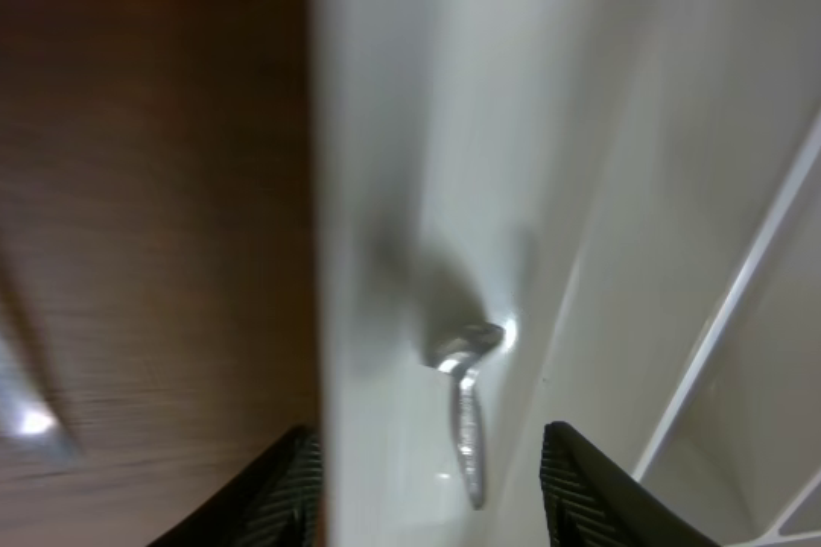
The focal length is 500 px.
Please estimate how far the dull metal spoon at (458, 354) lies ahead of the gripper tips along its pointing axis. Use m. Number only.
0.071
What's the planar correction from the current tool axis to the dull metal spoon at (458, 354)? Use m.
right: 0.009 / down: 0.028
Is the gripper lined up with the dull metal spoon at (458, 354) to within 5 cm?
Yes
